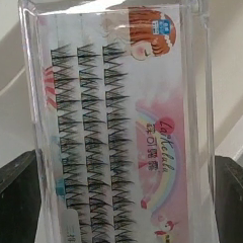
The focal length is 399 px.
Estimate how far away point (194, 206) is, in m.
0.15
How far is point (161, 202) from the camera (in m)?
0.15
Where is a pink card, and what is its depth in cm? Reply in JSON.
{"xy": [121, 147], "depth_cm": 14.2}
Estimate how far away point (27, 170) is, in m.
0.13
